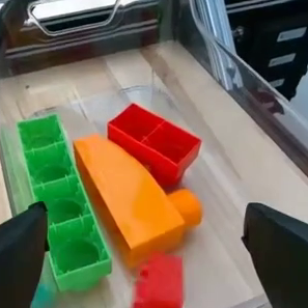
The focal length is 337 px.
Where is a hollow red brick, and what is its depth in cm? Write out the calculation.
Position in the image: (155, 143)
Opposite edges: (113, 118), (188, 167)
Apparent span = √((188 − 113)² + (167 − 118)²) = 90 px
True span ≈ 6.5 cm
Distance = focal length × true span ÷ apparent span = 337 × 6.5 ÷ 90 = 24.3 cm
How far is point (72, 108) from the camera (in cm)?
32.3
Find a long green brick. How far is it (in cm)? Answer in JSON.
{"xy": [55, 202], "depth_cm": 21.0}
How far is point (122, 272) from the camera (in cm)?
21.7
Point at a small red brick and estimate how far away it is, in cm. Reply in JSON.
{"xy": [156, 293], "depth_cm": 17.4}
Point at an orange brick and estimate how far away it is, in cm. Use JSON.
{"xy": [127, 195], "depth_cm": 21.3}
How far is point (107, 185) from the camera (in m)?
0.22
